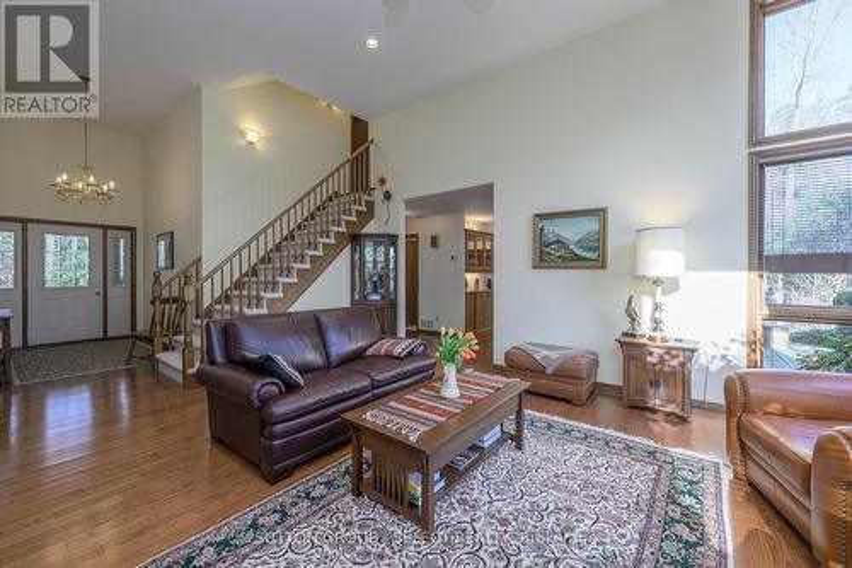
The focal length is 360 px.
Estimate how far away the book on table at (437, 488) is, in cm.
190.1
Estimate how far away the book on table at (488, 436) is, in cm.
237.1
